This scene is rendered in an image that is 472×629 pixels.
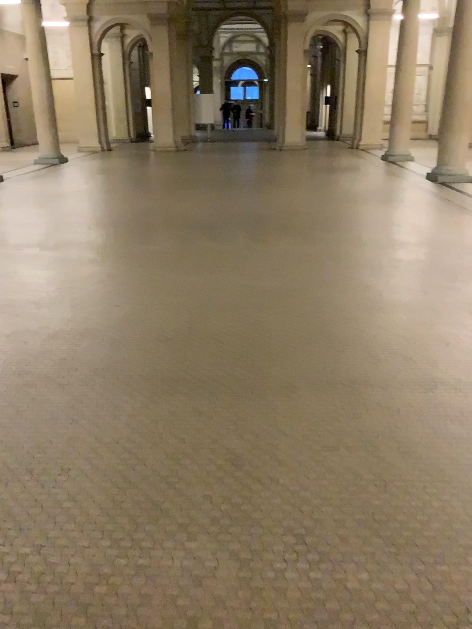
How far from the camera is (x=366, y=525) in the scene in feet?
6.61

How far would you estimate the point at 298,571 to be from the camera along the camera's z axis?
1822mm

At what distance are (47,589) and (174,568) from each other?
0.41 m

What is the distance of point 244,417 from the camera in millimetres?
2722

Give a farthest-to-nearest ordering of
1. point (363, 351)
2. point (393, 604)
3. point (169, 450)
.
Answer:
1. point (363, 351)
2. point (169, 450)
3. point (393, 604)

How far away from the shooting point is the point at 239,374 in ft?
10.4

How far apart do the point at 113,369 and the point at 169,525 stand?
1381 mm

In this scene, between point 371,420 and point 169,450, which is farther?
point 371,420

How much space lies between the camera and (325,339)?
3615 mm

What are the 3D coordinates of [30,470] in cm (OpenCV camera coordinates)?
(-89, 68, 232)

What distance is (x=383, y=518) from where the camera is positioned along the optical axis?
205 cm

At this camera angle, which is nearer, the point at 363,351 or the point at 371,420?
the point at 371,420

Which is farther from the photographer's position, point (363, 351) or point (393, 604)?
point (363, 351)

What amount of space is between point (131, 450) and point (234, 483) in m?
0.53

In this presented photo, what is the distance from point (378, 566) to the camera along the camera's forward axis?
1840 millimetres

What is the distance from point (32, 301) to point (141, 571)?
2983 mm

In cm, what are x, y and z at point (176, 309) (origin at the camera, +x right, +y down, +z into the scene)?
(-46, -4, 415)

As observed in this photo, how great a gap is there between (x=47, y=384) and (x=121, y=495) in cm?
112

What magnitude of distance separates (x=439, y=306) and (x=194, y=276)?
2.10 meters

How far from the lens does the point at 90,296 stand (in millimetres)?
4416

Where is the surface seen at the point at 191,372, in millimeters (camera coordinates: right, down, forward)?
(-264, 344, 3201)

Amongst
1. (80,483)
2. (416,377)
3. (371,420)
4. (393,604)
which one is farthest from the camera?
(416,377)

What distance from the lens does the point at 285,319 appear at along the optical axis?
394 cm
